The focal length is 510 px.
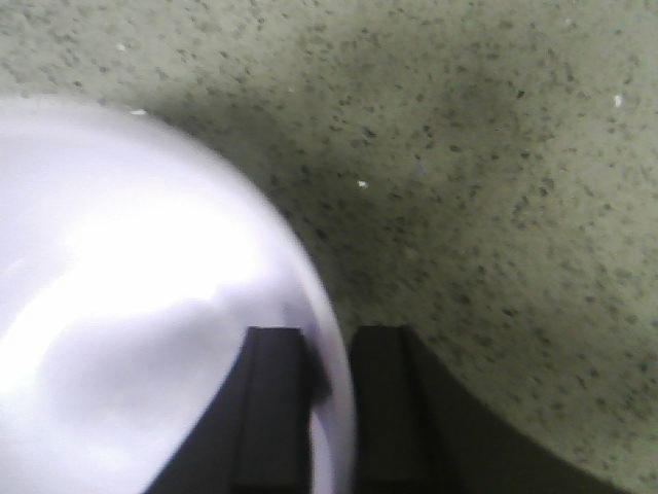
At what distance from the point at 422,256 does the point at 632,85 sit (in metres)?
0.078

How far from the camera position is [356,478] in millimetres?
74

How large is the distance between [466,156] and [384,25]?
0.152 feet

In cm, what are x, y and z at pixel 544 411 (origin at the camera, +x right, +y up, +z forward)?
(5.9, -5.0, 14.1)

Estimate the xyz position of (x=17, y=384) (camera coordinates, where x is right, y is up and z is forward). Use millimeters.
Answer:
(-89, -44, 146)

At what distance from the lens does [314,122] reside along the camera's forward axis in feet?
0.497

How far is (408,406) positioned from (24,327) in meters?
0.119

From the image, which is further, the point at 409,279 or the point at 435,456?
the point at 409,279

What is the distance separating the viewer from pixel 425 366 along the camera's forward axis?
91 millimetres

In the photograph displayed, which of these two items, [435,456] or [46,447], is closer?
[435,456]

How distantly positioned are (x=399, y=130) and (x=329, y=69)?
0.028 metres

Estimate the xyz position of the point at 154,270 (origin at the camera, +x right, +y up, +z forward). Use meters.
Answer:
(-0.050, -0.012, 0.145)

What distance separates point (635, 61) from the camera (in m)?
0.148

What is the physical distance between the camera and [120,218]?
13.7 centimetres

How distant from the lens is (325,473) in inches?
4.26

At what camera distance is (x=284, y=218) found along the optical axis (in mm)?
148

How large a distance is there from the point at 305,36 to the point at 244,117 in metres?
0.031

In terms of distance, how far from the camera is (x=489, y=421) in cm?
7.6

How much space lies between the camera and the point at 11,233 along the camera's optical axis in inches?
5.40

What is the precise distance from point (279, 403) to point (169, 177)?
0.230 feet

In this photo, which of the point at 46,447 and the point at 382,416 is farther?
the point at 46,447
